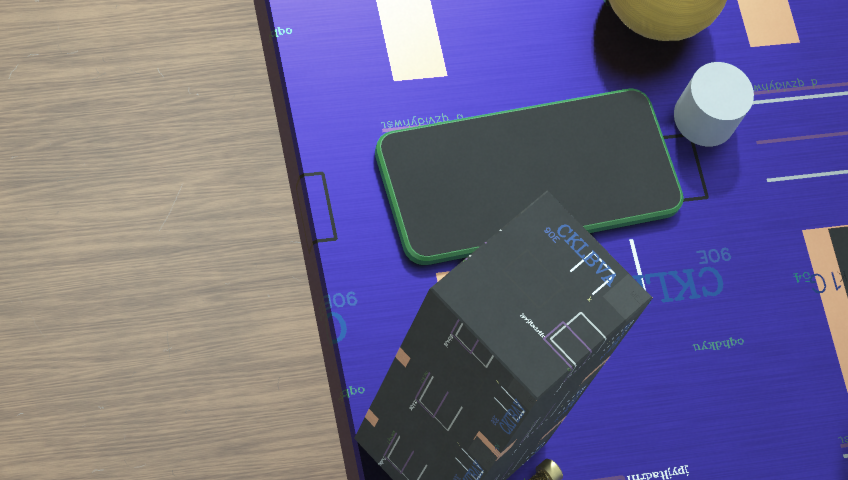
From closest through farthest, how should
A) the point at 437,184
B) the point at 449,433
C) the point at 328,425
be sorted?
the point at 449,433, the point at 437,184, the point at 328,425

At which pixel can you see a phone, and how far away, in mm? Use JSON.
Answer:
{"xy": [522, 160], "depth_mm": 1182}

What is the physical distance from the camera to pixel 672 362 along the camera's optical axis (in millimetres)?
1162

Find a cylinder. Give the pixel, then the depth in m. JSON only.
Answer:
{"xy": [713, 104], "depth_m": 1.190}

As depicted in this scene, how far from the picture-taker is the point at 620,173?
119.0 centimetres

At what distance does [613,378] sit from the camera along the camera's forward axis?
1153 mm

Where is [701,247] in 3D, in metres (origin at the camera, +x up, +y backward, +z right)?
(-0.004, -1.191, 0.139)

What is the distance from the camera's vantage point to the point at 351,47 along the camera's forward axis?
1199 mm

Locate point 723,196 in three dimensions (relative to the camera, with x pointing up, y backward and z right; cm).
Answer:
(2.2, -120.5, 15.2)

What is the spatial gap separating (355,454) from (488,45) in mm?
234

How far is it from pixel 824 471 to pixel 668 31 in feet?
0.769

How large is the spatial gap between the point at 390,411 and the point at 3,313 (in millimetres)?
936

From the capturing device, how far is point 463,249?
115.6 centimetres

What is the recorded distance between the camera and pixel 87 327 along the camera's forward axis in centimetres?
194.5

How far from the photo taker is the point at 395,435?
107.3cm

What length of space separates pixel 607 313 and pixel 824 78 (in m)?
0.338

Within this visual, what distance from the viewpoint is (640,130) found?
1.202 m

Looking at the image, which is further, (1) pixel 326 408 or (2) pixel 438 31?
(1) pixel 326 408

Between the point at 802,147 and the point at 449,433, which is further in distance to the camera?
the point at 802,147
